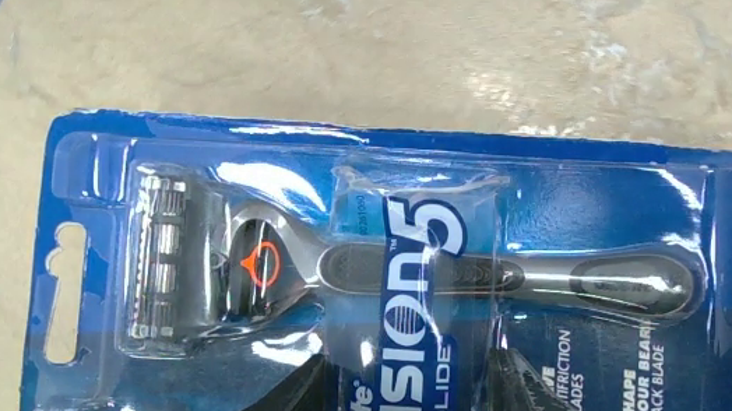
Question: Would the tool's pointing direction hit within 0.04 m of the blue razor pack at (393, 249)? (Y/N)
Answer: Y.

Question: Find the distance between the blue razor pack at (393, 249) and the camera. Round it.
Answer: Somewhere near 0.14 m.

